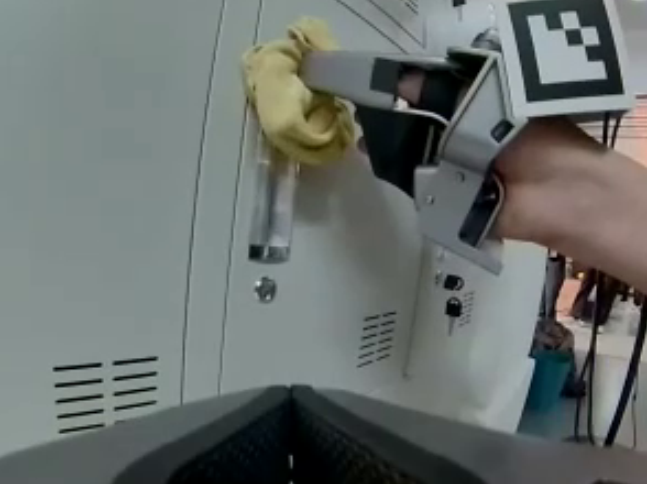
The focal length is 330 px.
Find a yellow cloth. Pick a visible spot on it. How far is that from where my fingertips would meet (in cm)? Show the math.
Where the fingertips would meet: pixel (302, 383), depth ≈ 11.0 cm
Yellow cloth: pixel (306, 124), depth ≈ 21.7 cm
Forward = object depth - fingertip depth = 21.7 - 11.0 = 10.7 cm
Right of the fingertips ≈ 1.1 cm
Down from the fingertips ≈ -12.5 cm
Total distance = sqrt(forward^2 + right^2 + down^2) = sqrt(10.7^2 + 1.1^2 + (-12.5)^2) = 16.5 cm
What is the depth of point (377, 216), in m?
0.351
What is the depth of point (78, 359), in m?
0.176
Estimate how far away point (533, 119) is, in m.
0.144
